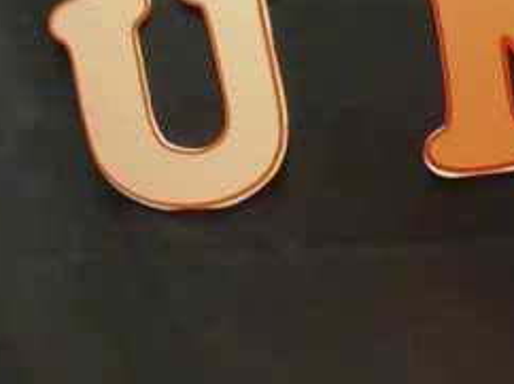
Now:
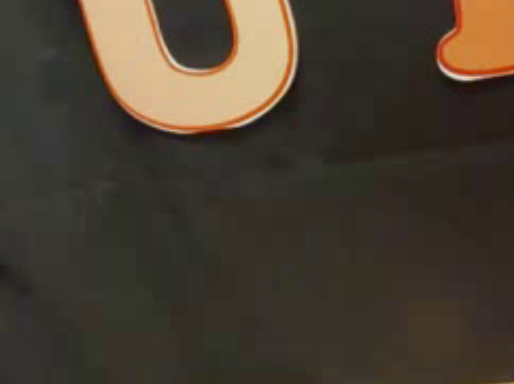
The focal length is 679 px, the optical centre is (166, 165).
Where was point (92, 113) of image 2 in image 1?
[76, 181]
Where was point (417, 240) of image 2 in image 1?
[388, 325]
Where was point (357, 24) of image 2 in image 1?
[349, 114]
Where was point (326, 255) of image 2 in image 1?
[297, 335]
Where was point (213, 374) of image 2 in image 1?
out of view
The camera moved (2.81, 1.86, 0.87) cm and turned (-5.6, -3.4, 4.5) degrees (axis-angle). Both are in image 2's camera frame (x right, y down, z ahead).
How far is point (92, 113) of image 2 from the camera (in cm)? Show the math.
Match in image 1: (76, 181)
Lens distortion: too large to triangulate
Depth ≈ 84.7 cm
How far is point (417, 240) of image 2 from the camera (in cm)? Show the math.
Match in image 1: (388, 325)
Lens distortion: too large to triangulate
Depth ≈ 68.5 cm
